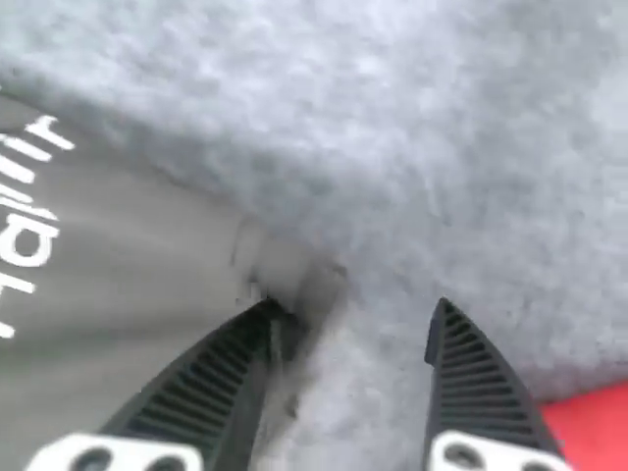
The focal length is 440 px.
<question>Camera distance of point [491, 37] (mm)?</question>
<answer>139 millimetres</answer>
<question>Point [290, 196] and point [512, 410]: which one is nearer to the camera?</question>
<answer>point [512, 410]</answer>
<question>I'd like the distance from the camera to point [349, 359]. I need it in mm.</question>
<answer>151 millimetres</answer>
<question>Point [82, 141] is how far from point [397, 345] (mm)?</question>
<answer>117 millimetres</answer>
